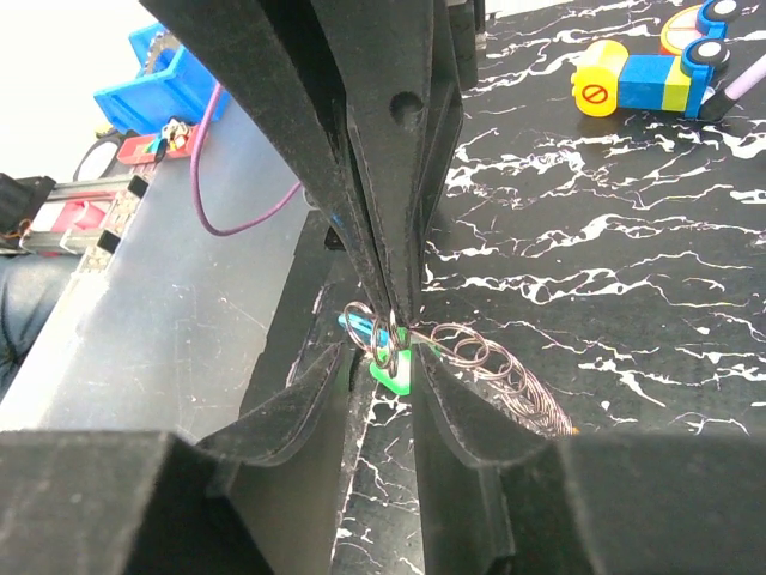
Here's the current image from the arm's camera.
- With respect to the gripper, is the coiled spring at [530, 404] located on the left or on the right?
a) right b) left
- a)
- Along the viewing direction, how far away is the coiled spring at [530, 404]?
a) 37 cm b) 12 cm c) 21 cm d) 6 cm
- a)
